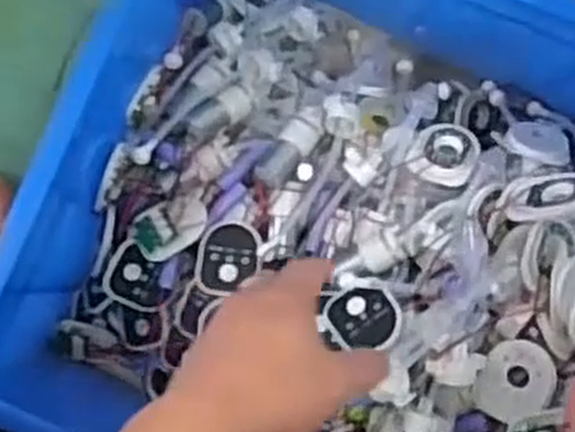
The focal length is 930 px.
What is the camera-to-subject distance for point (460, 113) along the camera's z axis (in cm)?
82.3

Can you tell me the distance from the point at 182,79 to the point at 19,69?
0.204 metres

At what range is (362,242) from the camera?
71.6 centimetres

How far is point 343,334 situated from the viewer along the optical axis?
2.205 feet

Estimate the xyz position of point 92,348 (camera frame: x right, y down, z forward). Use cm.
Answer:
(-17.2, 11.7, 82.2)

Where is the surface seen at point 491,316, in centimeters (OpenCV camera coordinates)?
(14.2, 7.0, 65.7)

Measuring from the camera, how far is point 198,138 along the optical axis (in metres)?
0.735

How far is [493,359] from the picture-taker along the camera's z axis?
65.2 centimetres

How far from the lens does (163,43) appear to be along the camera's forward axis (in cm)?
76.0

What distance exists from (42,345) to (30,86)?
0.822 ft

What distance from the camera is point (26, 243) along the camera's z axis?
638 millimetres

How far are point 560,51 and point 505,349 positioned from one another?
0.262 metres

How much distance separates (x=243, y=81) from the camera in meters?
0.753

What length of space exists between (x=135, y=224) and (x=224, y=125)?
0.349 ft

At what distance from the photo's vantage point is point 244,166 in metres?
0.766

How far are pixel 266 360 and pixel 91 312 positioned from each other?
42.6 cm

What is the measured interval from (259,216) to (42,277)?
173 millimetres

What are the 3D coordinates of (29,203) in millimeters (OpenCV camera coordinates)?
(-176, -8, 632)
